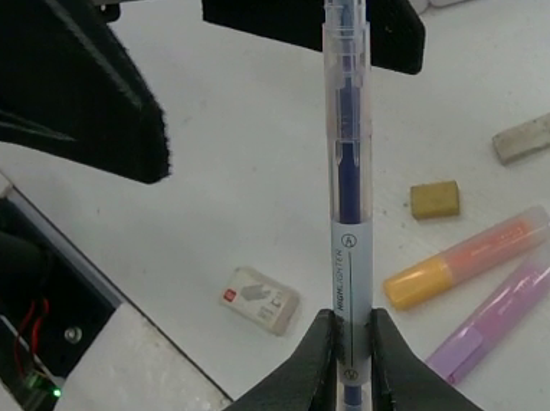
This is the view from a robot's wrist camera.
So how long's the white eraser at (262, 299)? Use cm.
My estimate is 5.4 centimeters.
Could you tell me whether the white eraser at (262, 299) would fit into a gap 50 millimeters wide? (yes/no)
yes
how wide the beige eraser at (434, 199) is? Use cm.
It measures about 3.3 centimeters.
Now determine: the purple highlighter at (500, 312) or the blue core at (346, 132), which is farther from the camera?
The purple highlighter is further.
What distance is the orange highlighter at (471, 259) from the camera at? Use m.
Approximately 0.369 meters.
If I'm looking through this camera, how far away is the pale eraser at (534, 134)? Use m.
Around 0.386 meters.
